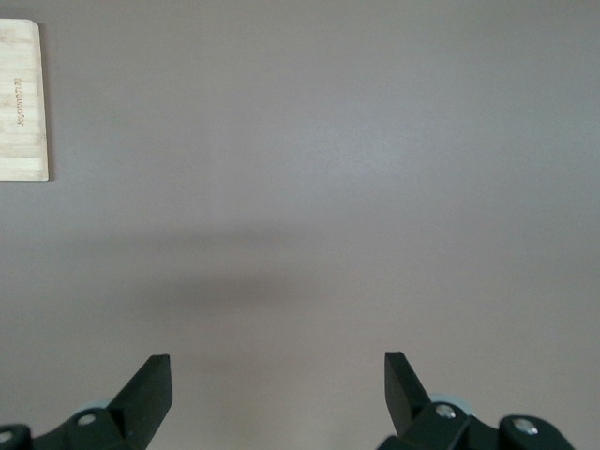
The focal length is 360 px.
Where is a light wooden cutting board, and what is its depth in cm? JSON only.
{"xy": [23, 154], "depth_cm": 55.7}
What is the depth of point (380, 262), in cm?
59.9
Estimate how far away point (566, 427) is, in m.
0.635
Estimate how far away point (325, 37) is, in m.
0.559
